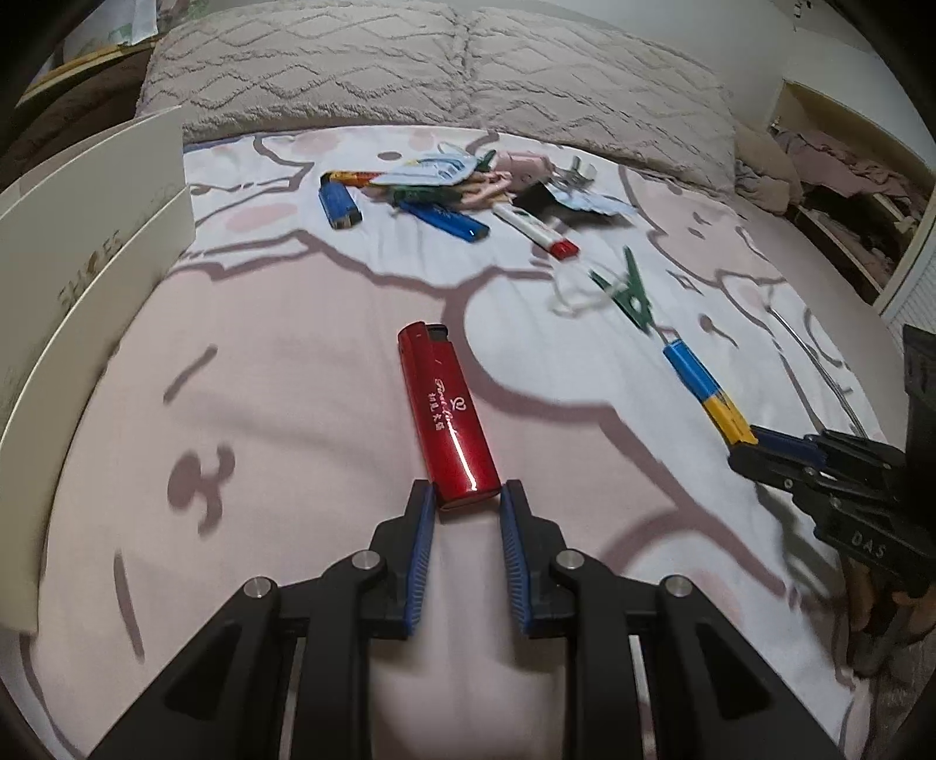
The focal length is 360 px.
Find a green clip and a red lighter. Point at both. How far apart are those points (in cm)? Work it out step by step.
Green clip: at (632, 299), depth: about 19.2 cm
Red lighter: at (456, 452), depth: about 11.6 cm
Gap across the image: about 12.8 cm
Depth gap = 19.2 - 11.6 = 7.6 cm
Straight-line distance = sqrt(gap across the image^2 + depth gap^2) = sqrt(12.8^2 + 7.6^2) = 14.9 cm
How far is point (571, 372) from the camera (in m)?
0.154
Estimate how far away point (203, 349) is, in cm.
13.6
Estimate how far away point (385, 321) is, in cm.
16.0
